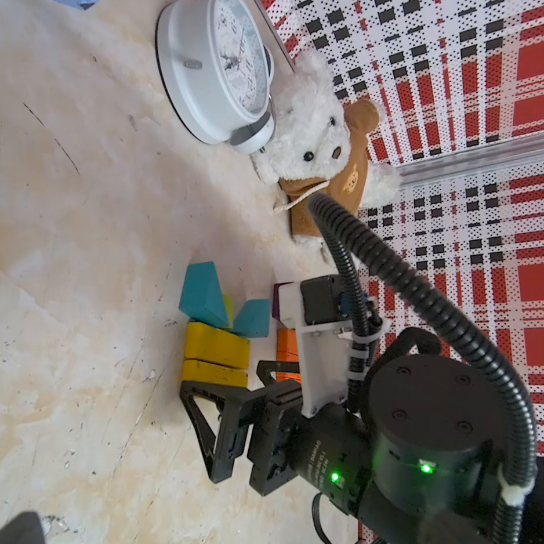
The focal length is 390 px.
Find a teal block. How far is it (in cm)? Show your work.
Position in the image: (200, 295)
Edges: (179, 305), (221, 292)
Span in pixels = sqrt((221 - 179)**2 + (305 - 292)**2) = 44 px
Actual span ~ 3.8 cm
Depth = focal length * actual span / span in pixels = 390 * 3.8 / 44 = 33.7 cm
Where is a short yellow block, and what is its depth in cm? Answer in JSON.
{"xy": [212, 346], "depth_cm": 35.7}
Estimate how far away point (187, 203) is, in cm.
36.0
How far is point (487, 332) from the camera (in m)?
0.76
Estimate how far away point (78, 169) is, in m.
0.26
